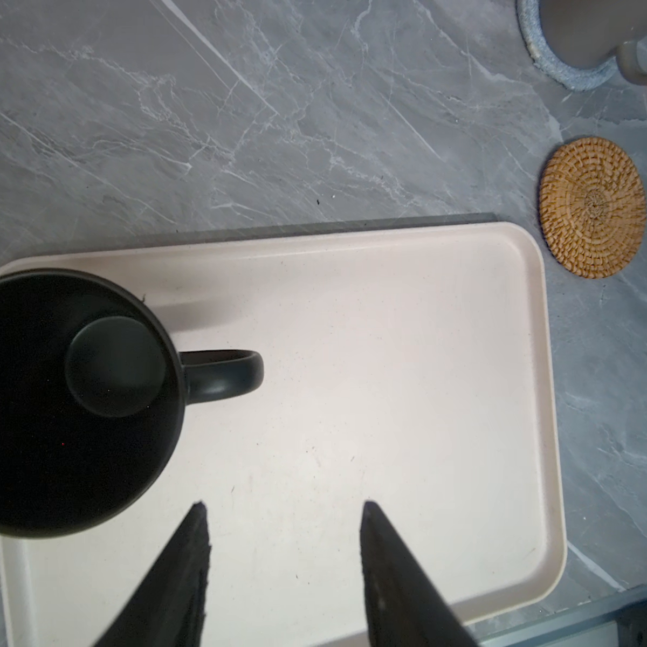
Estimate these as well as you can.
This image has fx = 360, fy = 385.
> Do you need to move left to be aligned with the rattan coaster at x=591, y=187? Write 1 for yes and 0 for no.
0
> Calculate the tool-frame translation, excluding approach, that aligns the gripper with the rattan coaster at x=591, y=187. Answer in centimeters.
right by 25.3 / up by 4.4
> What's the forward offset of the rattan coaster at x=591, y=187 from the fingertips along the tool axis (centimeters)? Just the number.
24.3
